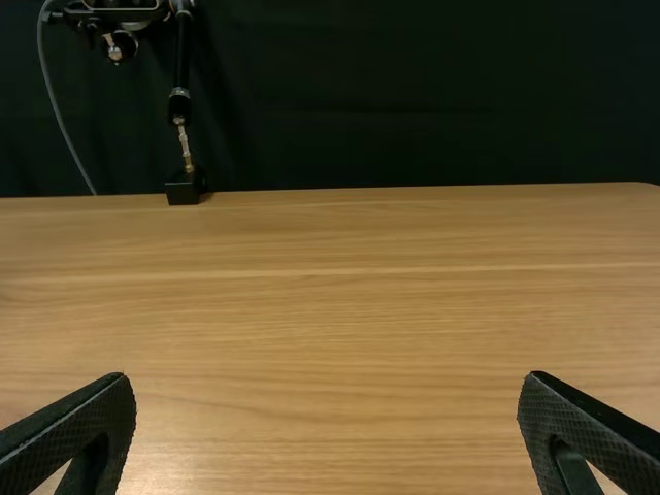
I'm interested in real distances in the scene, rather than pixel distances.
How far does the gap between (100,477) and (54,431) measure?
0.067ft

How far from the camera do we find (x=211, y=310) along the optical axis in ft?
1.223

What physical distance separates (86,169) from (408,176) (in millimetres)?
586

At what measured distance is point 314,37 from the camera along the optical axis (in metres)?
0.619

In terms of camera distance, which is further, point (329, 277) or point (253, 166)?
point (253, 166)

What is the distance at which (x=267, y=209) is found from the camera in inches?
22.11

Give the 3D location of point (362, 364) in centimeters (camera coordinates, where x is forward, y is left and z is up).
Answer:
(30.9, -3.0, -8.9)

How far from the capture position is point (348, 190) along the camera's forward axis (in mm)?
613

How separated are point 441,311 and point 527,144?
459 millimetres

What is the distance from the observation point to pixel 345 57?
629mm

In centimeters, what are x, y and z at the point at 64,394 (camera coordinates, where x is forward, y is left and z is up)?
(29.4, 19.2, -10.8)

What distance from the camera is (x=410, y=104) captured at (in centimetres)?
65.5

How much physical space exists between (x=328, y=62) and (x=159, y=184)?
1.217ft

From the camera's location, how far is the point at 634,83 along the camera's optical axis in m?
0.619

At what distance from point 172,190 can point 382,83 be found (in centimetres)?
36.8

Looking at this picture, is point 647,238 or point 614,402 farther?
point 647,238

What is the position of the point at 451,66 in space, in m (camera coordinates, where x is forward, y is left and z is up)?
(0.625, -0.201, 0.288)

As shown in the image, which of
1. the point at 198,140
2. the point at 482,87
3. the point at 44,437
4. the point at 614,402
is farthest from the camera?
the point at 198,140

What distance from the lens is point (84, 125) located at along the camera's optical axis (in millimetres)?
688

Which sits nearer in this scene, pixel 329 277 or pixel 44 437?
pixel 44 437

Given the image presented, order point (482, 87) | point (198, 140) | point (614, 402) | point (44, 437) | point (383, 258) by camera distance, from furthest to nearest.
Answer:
point (198, 140)
point (482, 87)
point (383, 258)
point (614, 402)
point (44, 437)

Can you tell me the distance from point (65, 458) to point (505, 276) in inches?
15.86

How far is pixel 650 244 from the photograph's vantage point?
0.444m
